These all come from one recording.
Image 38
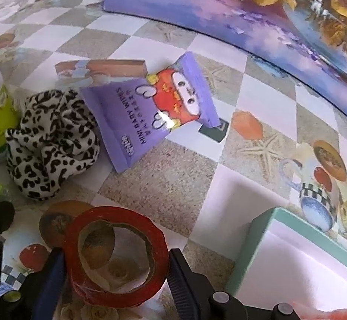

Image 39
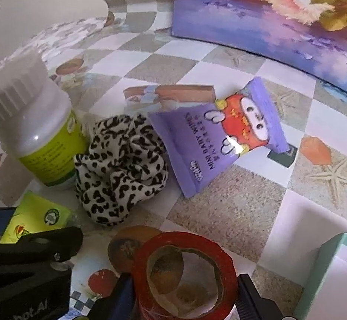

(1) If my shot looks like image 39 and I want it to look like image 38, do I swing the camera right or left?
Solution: right
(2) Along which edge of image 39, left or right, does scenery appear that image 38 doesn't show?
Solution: left
